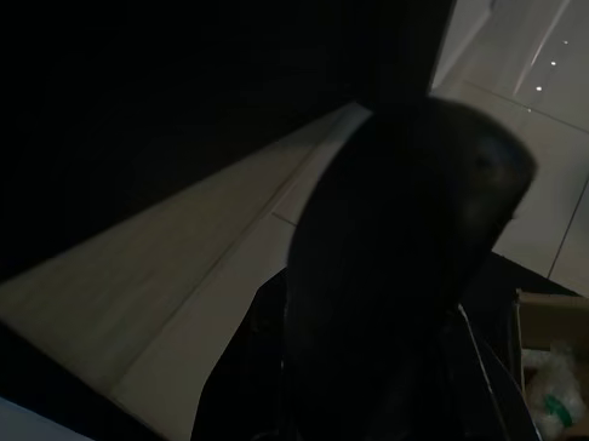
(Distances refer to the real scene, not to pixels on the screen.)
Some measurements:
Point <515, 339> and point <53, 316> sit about 0.679 m from each other.
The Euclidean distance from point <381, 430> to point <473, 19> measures 0.995 m.
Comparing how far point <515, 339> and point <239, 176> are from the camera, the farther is point <239, 176>.
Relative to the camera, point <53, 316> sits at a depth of 0.778 m.
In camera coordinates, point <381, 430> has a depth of 0.068 m.
